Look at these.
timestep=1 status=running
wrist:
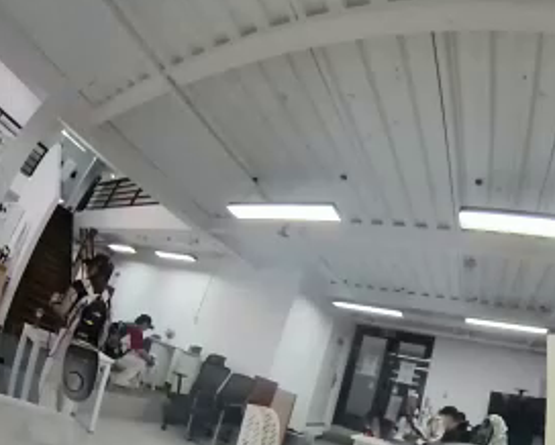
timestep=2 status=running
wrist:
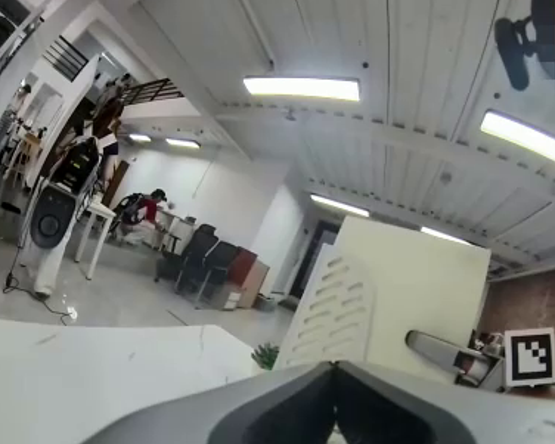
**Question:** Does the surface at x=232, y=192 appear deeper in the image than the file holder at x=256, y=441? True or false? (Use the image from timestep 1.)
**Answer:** True

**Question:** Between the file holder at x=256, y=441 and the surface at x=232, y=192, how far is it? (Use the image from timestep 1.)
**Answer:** 3.14 m

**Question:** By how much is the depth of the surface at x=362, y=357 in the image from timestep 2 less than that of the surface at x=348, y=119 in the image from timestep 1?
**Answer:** 1.94 m

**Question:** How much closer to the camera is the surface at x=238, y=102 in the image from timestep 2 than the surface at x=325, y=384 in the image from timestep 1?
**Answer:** 1.59 m

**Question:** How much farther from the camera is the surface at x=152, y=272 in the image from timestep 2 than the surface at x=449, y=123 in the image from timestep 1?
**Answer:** 1.62 m

